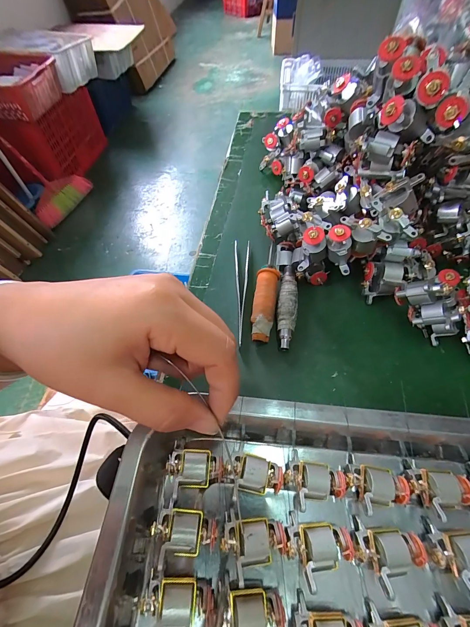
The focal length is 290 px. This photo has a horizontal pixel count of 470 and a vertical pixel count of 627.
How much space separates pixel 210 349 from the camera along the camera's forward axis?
0.421 feet

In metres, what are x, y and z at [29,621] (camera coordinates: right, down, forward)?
(-0.168, 0.252, 0.240)

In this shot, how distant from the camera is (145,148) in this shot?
2.086m

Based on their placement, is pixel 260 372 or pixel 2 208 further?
pixel 2 208

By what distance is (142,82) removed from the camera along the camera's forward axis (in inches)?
88.13

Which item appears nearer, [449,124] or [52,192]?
[449,124]

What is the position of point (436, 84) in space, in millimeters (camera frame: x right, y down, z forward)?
(105, -119, 153)

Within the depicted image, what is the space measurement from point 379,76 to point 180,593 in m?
0.298

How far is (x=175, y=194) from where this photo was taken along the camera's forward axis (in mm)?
1583

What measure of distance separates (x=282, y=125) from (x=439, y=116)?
0.191 m

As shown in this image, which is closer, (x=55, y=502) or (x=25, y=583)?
(x=25, y=583)

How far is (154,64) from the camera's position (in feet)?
6.834

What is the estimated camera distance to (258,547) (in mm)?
147

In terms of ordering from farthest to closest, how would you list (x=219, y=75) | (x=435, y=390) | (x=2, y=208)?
(x=219, y=75) → (x=2, y=208) → (x=435, y=390)

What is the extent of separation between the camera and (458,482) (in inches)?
6.54

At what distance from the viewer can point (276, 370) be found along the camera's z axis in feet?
0.718

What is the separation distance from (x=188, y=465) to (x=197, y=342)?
0.087m

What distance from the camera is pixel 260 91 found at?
2.081m

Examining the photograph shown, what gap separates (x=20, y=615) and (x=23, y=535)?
0.055 meters

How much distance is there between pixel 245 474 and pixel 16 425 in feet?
1.241

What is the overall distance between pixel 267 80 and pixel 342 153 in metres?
2.352

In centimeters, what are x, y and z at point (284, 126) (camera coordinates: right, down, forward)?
(5.4, -20.1, 31.6)

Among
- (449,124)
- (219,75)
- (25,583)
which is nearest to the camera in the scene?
(449,124)
